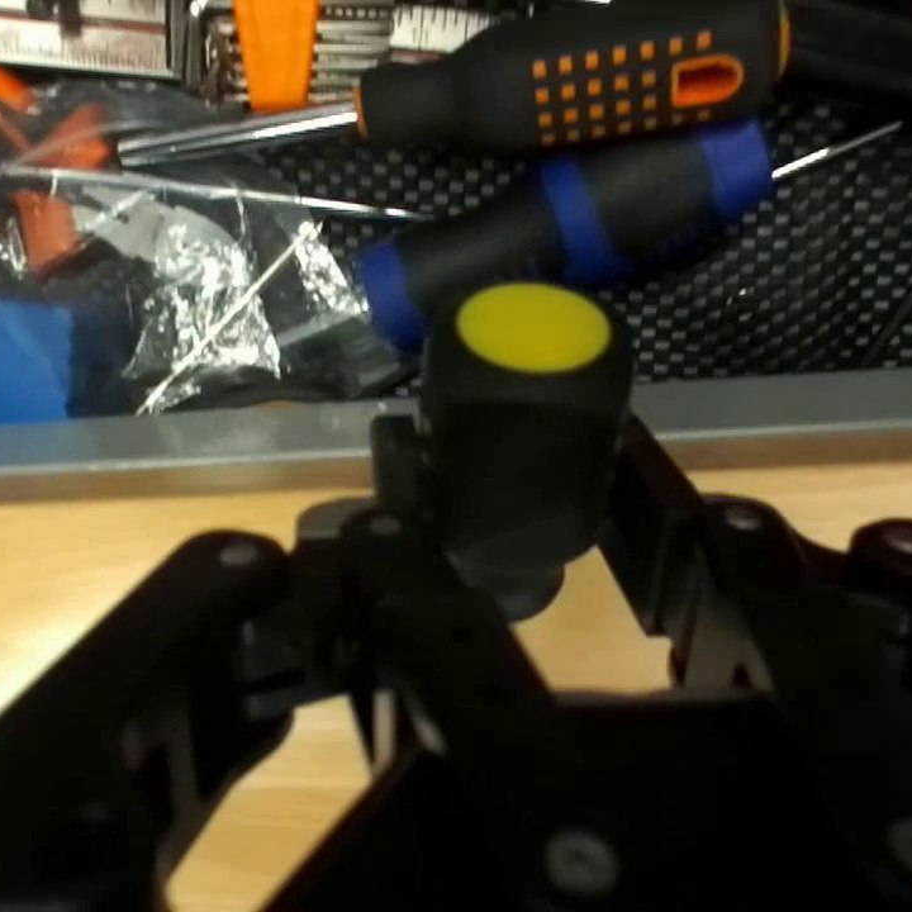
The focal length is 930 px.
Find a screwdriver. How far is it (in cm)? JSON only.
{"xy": [617, 71], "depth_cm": 22.5}
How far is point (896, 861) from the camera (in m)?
0.07
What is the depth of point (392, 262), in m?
0.27
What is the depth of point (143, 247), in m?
0.28
